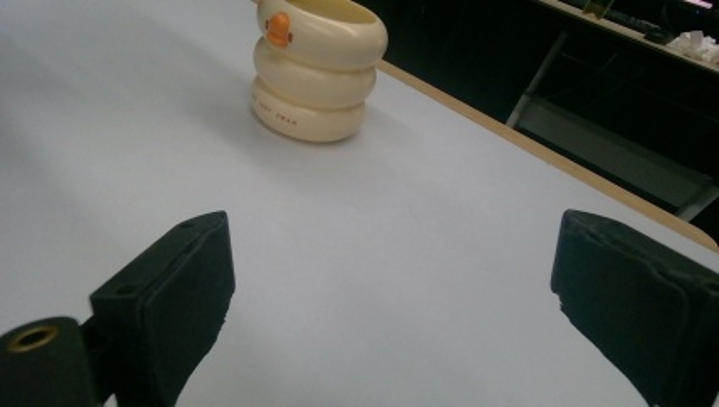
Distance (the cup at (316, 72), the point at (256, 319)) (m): 0.179
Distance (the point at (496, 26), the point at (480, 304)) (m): 1.591
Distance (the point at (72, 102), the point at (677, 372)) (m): 0.355
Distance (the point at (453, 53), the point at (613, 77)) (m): 0.637
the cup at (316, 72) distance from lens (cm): 27.2
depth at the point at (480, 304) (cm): 22.9
